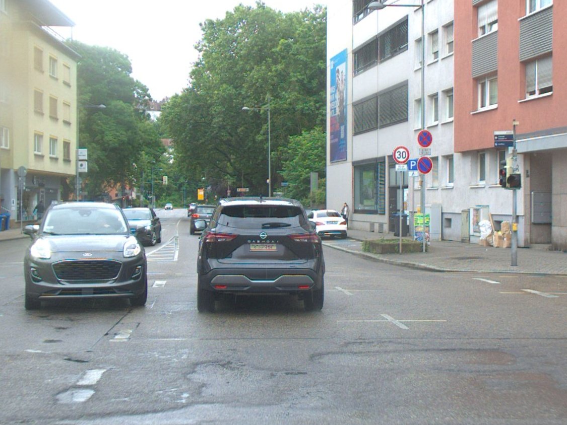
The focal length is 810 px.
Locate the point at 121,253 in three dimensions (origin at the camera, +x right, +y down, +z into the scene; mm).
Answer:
(-2348, 561, 11798)

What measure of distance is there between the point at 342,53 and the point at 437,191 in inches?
725

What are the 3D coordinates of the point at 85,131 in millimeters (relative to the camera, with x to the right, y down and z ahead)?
(-19298, -7525, 79549)

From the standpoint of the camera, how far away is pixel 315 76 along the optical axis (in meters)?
76.6

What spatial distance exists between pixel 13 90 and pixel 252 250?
47.8 m

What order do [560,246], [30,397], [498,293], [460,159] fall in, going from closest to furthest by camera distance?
[30,397], [498,293], [560,246], [460,159]

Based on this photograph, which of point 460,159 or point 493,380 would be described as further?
point 460,159

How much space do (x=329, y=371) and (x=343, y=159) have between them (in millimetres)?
45715

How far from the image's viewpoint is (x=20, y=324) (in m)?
10.4

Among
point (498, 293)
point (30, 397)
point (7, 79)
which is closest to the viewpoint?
point (30, 397)

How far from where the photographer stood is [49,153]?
194 ft

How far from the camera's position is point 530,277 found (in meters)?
18.1

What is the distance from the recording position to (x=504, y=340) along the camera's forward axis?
918 cm

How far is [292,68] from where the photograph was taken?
75.7 meters

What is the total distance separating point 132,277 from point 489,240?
21668 mm

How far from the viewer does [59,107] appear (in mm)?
61620

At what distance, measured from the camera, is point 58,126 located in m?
61.5

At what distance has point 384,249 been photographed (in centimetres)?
2825

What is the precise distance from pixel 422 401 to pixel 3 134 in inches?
1992

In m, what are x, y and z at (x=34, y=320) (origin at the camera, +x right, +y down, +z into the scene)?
(-3.32, 1.37, 10.89)

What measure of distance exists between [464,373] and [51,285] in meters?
6.49

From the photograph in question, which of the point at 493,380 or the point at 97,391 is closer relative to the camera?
the point at 97,391

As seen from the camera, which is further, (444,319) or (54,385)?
(444,319)
